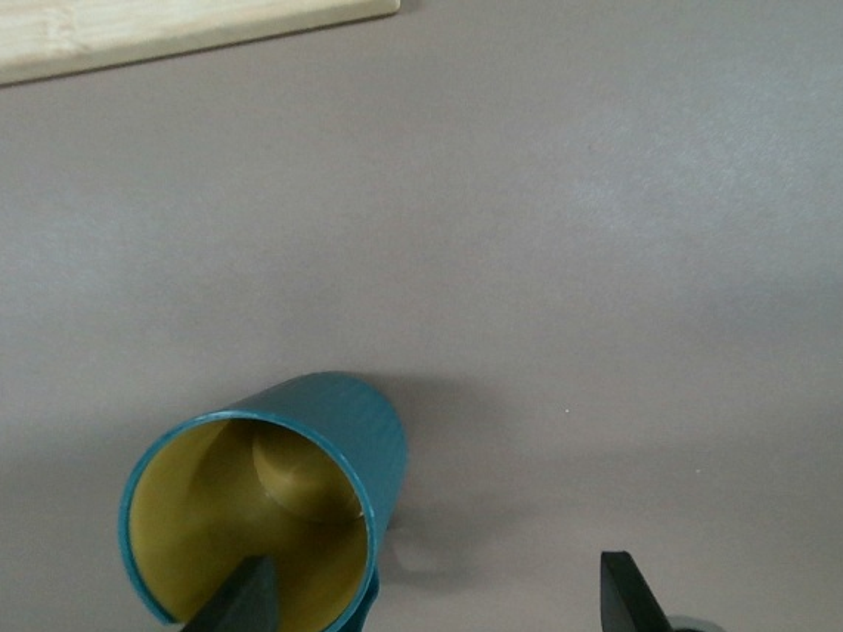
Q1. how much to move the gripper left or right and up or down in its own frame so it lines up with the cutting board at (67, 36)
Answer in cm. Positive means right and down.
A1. -16.1, -18.5

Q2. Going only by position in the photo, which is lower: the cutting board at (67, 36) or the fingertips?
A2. the fingertips

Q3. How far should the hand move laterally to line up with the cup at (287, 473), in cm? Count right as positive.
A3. -7.7

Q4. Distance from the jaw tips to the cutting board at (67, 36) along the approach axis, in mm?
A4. 99

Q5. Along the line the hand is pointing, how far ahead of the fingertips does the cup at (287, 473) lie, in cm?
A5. 10.5

